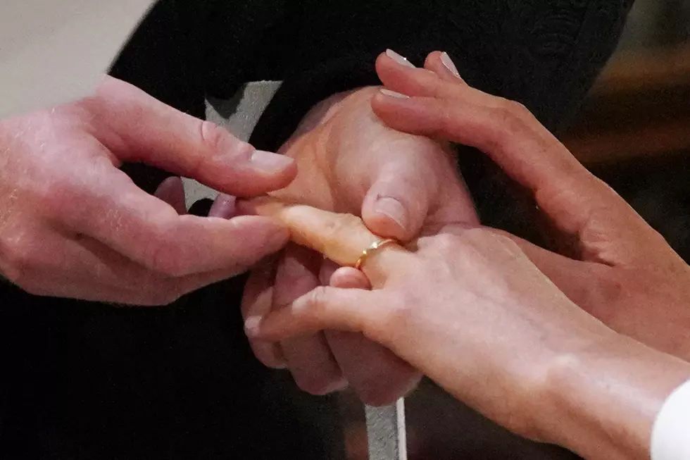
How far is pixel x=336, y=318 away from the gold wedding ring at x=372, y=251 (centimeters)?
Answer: About 3.0cm
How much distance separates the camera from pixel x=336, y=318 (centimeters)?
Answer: About 39.8cm
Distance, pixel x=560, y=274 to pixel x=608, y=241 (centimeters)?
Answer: About 2.7cm
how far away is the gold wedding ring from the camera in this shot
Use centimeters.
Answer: About 40.2cm
